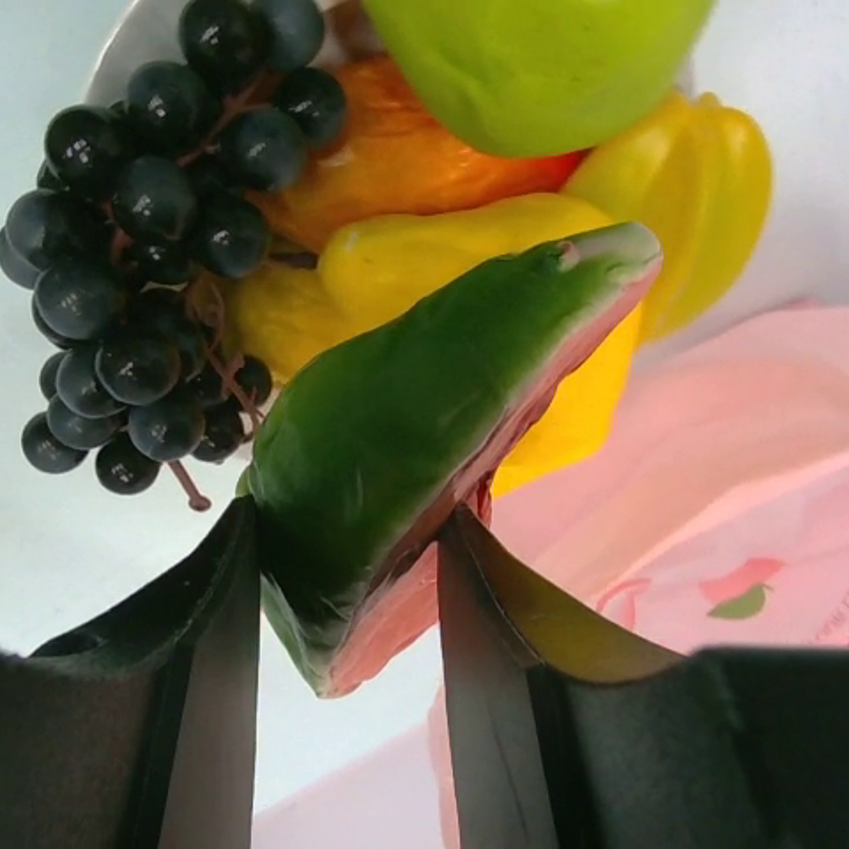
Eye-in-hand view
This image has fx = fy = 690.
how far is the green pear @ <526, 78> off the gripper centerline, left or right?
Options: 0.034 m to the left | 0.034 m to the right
0.034 m to the right
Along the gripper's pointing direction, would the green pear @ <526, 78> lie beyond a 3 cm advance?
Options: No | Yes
Yes
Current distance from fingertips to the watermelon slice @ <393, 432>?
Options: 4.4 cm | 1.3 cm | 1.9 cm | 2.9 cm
4.4 cm
